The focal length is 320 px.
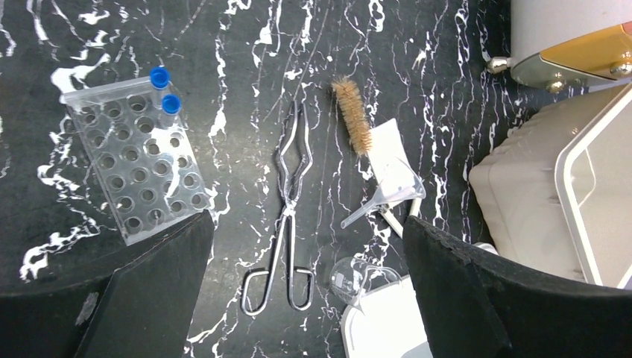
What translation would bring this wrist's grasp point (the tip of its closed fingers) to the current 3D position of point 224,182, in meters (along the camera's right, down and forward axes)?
(-0.085, -0.018, 0.180)

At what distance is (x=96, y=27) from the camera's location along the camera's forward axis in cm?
27.8

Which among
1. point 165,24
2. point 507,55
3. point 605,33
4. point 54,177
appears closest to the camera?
point 54,177

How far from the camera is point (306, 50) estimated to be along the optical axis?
368 millimetres

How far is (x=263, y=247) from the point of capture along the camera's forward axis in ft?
1.15

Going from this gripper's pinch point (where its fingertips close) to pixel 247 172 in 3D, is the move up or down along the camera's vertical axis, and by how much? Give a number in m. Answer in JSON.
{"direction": "up", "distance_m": 0.028}

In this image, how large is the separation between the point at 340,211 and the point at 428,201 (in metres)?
0.15

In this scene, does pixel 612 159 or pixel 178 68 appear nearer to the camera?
pixel 178 68

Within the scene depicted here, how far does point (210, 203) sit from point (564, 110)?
0.53m

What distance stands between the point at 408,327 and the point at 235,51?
0.40m

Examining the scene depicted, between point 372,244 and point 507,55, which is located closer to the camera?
point 372,244

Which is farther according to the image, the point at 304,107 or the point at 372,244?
the point at 372,244

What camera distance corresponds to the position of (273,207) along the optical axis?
1.161 ft

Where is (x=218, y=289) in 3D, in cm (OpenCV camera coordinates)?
(-9.4, 11.0, 32.9)

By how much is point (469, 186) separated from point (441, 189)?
0.06 metres

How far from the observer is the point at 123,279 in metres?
0.08

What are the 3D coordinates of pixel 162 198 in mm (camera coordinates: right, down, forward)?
(-137, 15, 297)

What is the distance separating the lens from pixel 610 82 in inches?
19.36

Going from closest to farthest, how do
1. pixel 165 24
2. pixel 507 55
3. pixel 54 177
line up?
pixel 54 177 < pixel 165 24 < pixel 507 55

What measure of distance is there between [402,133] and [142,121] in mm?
310

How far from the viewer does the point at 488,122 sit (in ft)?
1.68

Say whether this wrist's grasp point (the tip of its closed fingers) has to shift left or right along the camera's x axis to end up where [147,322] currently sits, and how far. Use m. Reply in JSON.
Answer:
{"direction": "left", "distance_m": 0.045}

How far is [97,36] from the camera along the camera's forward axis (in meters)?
0.28

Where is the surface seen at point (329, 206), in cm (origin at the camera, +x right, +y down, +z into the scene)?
(2.2, 2.9, 38.5)

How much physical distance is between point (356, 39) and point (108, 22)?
26.6cm

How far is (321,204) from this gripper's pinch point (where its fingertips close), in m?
0.23

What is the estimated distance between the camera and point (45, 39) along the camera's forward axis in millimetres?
263
